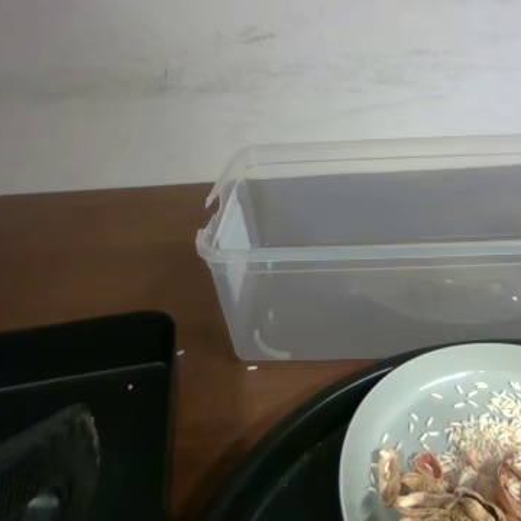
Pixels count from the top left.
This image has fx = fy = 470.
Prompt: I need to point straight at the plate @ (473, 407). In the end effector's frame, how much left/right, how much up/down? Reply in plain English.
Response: The sideways and vertical offset from the gripper's axis to the plate @ (473, 407) is 0.089 m to the right and 0.133 m down.

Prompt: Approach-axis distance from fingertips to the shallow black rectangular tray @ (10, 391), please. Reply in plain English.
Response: 0.176 m along the approach axis.

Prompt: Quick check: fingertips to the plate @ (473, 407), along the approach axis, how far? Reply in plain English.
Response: Roughly 0.147 m ahead of the tips.

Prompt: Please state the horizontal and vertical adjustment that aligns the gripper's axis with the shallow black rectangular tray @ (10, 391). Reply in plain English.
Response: Shift 0.217 m to the left and 0.148 m down.

